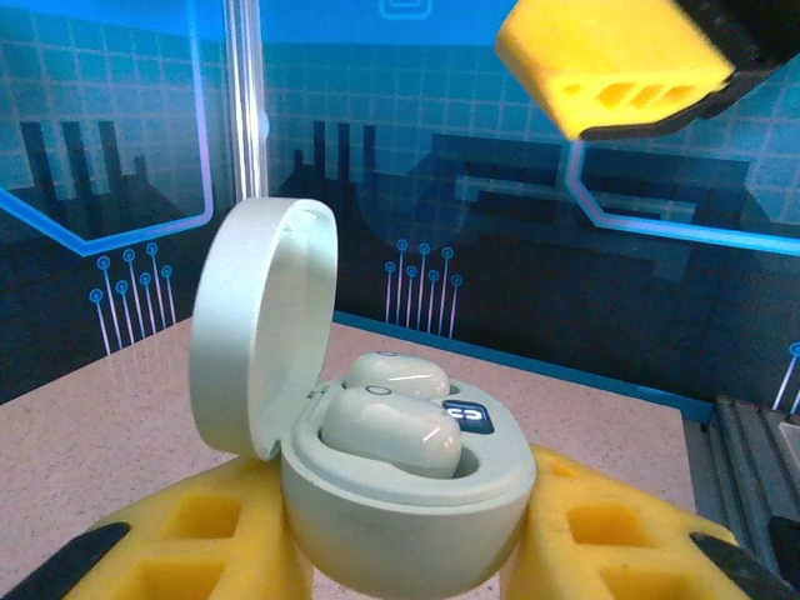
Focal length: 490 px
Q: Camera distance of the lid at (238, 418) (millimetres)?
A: 60
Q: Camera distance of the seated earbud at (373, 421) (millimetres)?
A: 69
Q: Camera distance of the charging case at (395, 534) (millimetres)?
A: 59
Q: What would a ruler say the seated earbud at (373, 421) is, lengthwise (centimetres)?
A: 2.1
